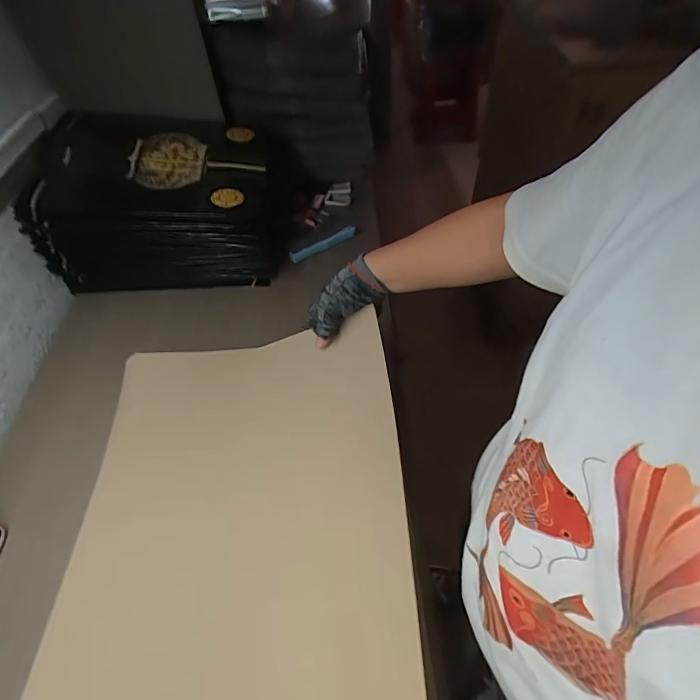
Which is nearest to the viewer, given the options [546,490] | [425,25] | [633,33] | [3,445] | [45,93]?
[546,490]

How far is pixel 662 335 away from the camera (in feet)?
0.636

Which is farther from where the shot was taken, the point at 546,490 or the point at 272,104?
the point at 272,104

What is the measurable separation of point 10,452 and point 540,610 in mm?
744

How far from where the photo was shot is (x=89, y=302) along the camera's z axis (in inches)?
31.47

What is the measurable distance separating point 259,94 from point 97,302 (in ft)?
1.686

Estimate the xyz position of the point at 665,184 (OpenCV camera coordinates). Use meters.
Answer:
(0.169, -0.089, 0.222)

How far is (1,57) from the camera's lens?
66.9 cm

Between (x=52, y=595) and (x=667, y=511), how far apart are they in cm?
74.6

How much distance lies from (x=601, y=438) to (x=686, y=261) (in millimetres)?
94

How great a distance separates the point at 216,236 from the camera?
0.709 m

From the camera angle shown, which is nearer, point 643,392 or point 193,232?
point 643,392

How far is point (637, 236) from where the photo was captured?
0.748 ft

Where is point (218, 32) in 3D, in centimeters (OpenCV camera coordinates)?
(-23.4, -56.7, 74.1)

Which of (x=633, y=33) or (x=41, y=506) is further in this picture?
(x=633, y=33)

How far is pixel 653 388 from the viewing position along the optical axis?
193mm

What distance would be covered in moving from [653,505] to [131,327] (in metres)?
0.789

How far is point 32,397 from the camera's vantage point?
68.5cm

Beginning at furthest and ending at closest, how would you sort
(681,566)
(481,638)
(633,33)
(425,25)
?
1. (425,25)
2. (633,33)
3. (481,638)
4. (681,566)

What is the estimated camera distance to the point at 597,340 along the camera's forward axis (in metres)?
0.228

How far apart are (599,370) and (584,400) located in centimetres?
1.8

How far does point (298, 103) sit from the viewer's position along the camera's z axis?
0.828 m

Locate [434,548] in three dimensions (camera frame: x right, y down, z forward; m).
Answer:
(0.227, 0.537, 1.120)
